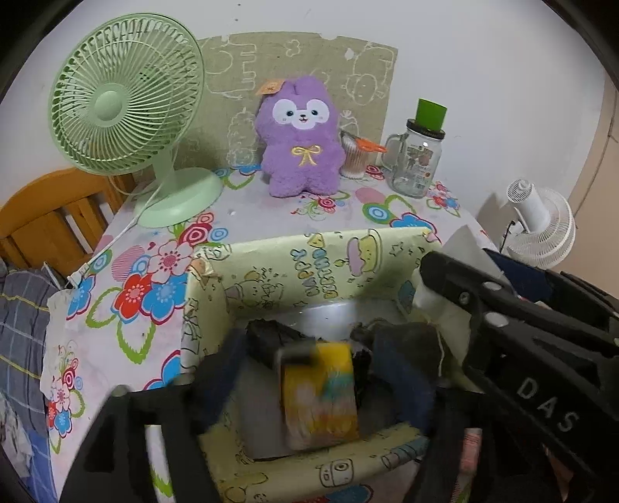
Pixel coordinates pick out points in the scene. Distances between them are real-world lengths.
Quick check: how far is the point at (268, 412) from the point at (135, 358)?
15.2 cm.
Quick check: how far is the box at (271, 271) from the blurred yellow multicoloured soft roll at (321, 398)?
9.8 cm.
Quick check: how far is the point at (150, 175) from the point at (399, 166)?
51.9 cm.
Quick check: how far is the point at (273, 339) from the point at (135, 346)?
16.3 cm.
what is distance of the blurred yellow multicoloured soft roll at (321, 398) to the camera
12.7 cm.
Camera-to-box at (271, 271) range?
17.7 cm.
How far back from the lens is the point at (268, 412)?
16.7 cm.
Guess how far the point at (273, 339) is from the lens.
17.7 cm.
